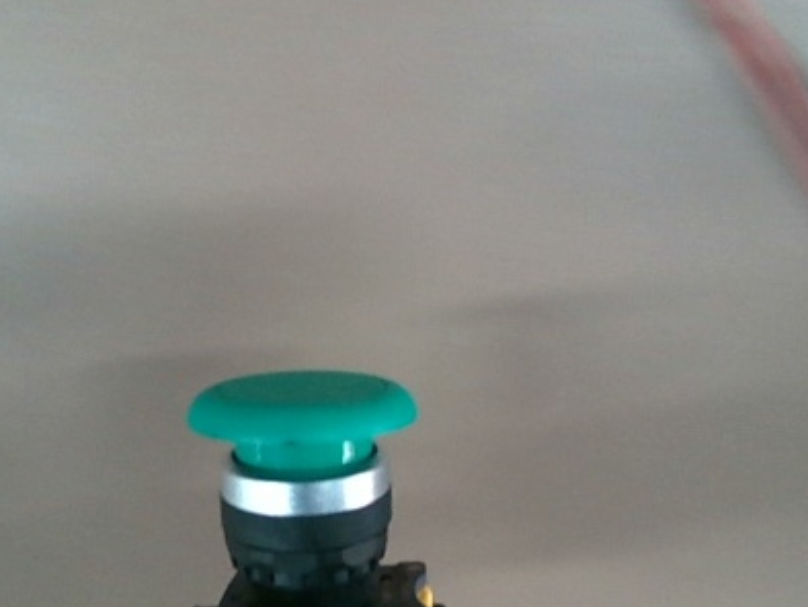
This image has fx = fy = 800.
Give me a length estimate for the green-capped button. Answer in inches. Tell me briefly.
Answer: That's around 1.4 in.
